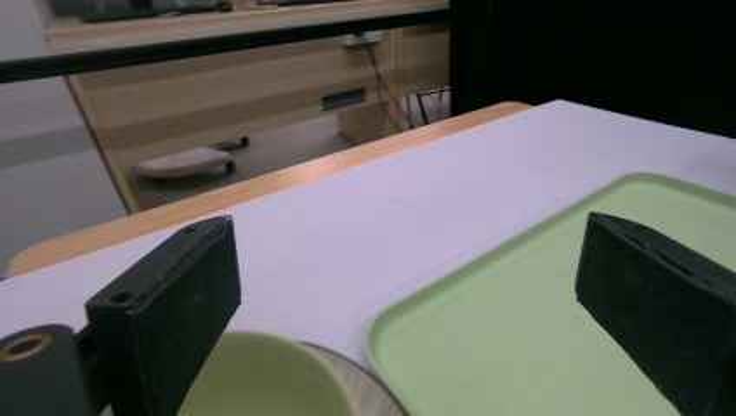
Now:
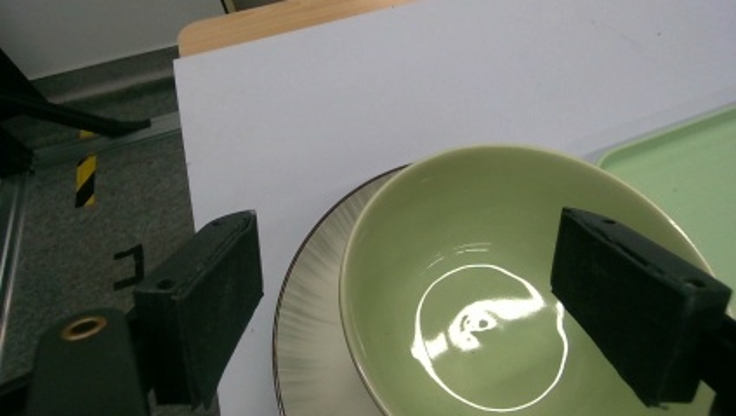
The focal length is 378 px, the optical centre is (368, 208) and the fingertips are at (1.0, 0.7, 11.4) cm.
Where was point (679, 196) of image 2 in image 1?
[448, 340]
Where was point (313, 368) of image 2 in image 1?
out of view
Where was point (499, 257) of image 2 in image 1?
out of view
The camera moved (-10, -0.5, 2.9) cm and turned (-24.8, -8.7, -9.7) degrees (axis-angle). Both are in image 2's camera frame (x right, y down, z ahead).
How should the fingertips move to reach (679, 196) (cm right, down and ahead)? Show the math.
In image 1: (448, 340)
Lens distortion: small
Without the rotation = (448, 340) rotated by (24.8, 8.7, 9.7) degrees = (495, 190)
Parallax in x = 495 - 679 = -184 px
Pixels from centre = 495 - 368 = 127 px
Depth = (focal length * move right - pixels from centre * move ahead) / parallax = (378 * (-10) - 127 * 2.9) / (-184) = (-3780 - 368.3) / (-184) = -4148.3 / (-184) = 22.5 cm
Right of the camera ≈ 18.7 cm
Down from the camera ≈ -0.7 cm
Offset = (right, down, depth) - fingertips = (18.7, -0.7, 22.5) - (1.0, 0.7, 11.4) = (17.7, -1.4, 11.1) cm
Between the fingers? no
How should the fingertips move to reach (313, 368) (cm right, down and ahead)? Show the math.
In image 1: out of view, so can't triangulate
Depth by eye ≈ 16.2 cm
Right of the camera = (x - centre x) * depth / focal length = (313 - 368) * 16.2 / 378 = -2.4 cm
Down from the camera = (y - centre y) * depth / focal length = (368 - 208) * 16.2 / 378 = 6.9 cm
Offset = (right, down, depth) - fingertips = (-2.4, 6.9, 16.2) - (1.0, 0.7, 11.4) = (-3.4, 6.2, 4.8) cm
Between the fingers? no
